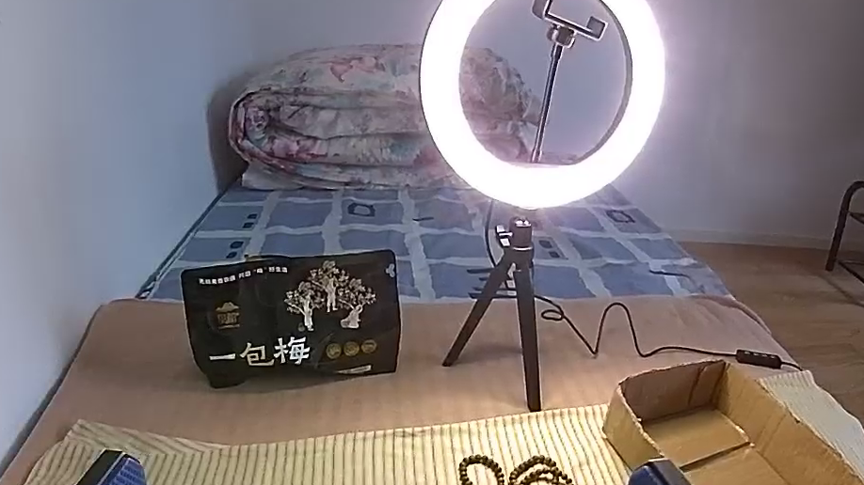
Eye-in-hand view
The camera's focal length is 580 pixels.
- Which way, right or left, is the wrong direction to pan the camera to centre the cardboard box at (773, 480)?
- Left.
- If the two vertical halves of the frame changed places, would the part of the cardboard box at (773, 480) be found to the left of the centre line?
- Yes.
